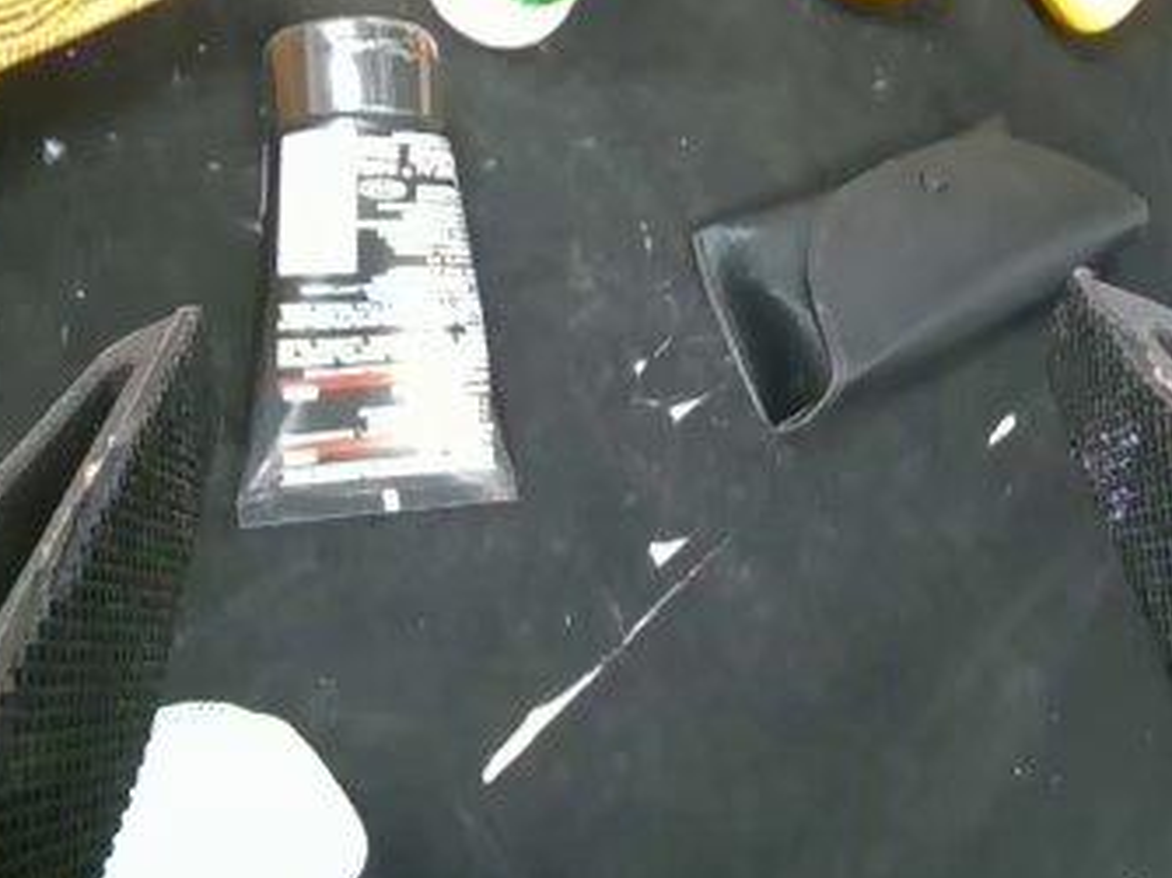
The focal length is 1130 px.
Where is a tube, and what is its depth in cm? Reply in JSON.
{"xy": [376, 302], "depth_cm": 29.2}
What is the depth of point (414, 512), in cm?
30.4
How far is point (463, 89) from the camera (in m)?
0.356
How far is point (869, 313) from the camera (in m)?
0.363
